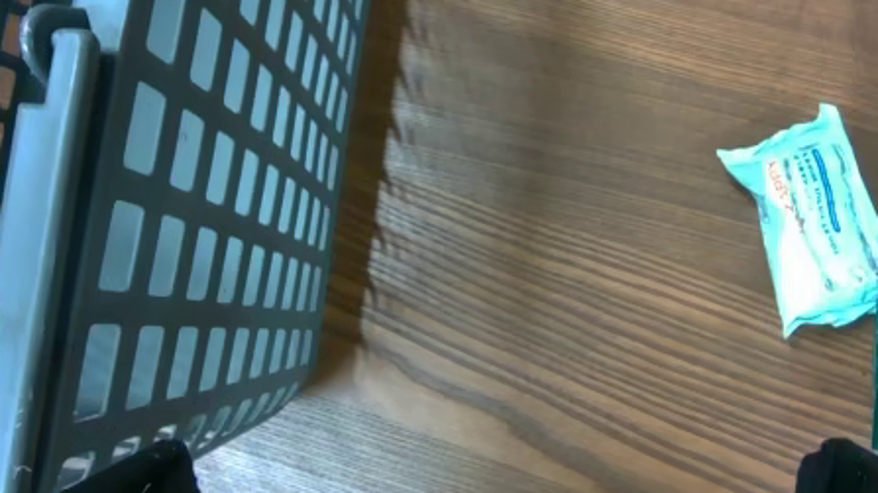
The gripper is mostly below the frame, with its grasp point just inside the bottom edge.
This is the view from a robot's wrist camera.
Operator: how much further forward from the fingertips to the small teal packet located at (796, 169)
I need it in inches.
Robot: 10.8
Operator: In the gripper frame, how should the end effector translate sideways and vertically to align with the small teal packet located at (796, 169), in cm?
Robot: right: 16.4, then down: 4.7
